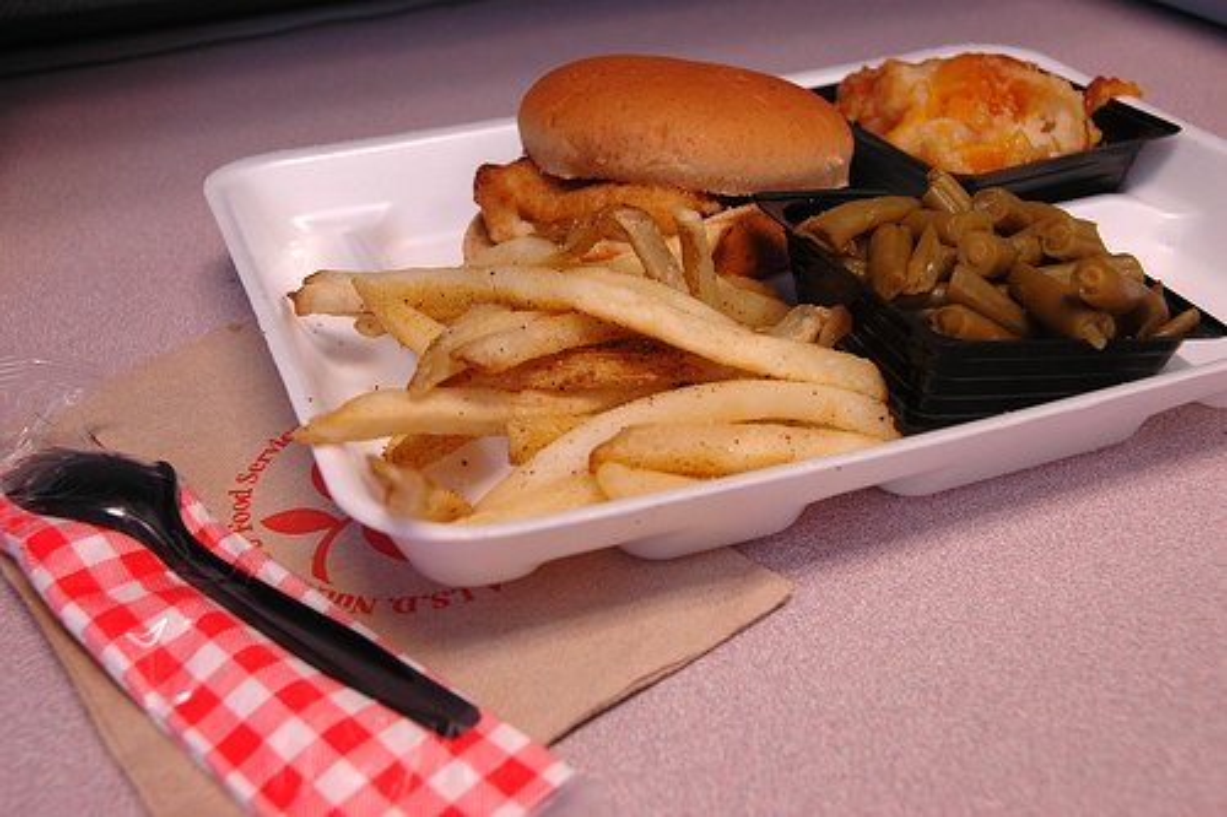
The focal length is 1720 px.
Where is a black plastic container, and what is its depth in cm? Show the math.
Location: (1019, 177)
Endpoints: (852, 168), (1176, 128)
Apparent size = √((1176 - 852)² + (168 - 128)²) = 326 px
Real size ≈ 10.1 cm
Depth = focal length × real size / apparent size = 1720 × 10.1 / 326 = 53.3 cm
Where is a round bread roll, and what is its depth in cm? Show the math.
Location: (683, 126)
Endpoints: (521, 111), (850, 143)
Apparent size = √((850 - 521)² + (143 - 111)²) = 331 px
Real size ≈ 9.4 cm
Depth = focal length × real size / apparent size = 1720 × 9.4 / 331 = 48.8 cm
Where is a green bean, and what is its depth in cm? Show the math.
Location: (857, 219)
Endpoints: (801, 231), (919, 202)
Apparent size = √((919 - 801)² + (231 - 202)²) = 122 px
Real size ≈ 3.2 cm
Depth = focal length × real size / apparent size = 1720 × 3.2 / 122 = 45.1 cm
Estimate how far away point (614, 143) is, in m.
0.487
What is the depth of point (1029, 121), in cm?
52.9
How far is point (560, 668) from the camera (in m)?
0.371
